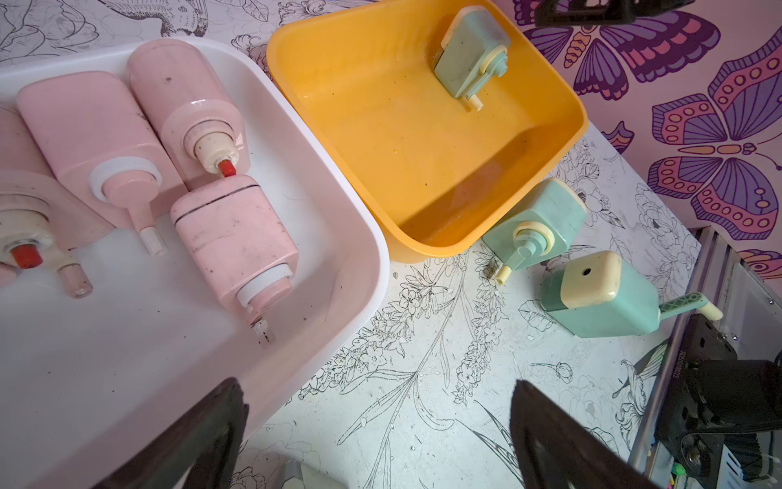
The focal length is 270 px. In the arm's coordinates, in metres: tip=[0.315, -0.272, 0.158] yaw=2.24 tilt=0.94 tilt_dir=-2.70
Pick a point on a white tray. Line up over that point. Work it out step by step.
White tray: at (110, 360)
Going straight down, the gripper lands at: (324, 383)
Error right in the image ≈ -0.145 m
Error up in the image ≈ 0.014 m
Image right, in the arm's axes = (cos(yaw), sin(yaw)) = (cos(2.24), sin(2.24)) = (-0.620, 0.784)
Image up, in the arm's axes = (-sin(yaw), cos(yaw)) = (-0.784, -0.620)
Move = error right × image right + error up × image up = -0.145 × (-0.620, 0.784) + 0.014 × (-0.784, -0.620) = (0.079, -0.122) m
New position = tip + move = (0.315, -0.272) + (0.079, -0.122) = (0.394, -0.394) m
Distance to move = √(0.079² + (-0.122)²) = 0.145 m
Lined up before the move (within 0.02 m)? 0.145 ≥ 0.02, so no
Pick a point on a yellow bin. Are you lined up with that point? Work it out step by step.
Yellow bin: at (441, 165)
Going straight down, the gripper lands at: (324, 383)
Error right in the image ≈ 0.122 m
Error up in the image ≈ 0.224 m
Image right, in the arm's axes = (cos(yaw), sin(yaw)) = (cos(2.24), sin(2.24)) = (-0.620, 0.784)
Image up, in the arm's axes = (-sin(yaw), cos(yaw)) = (-0.784, -0.620)
Move = error right × image right + error up × image up = 0.122 × (-0.620, 0.784) + 0.224 × (-0.784, -0.620) = (-0.251, -0.043) m
New position = tip + move = (0.315, -0.272) + (-0.251, -0.043) = (0.064, -0.315) m
Distance to move = √((-0.251)² + (-0.043)²) = 0.255 m
Lined up (within 0.02 m)? 0.255 ≥ 0.02, so no
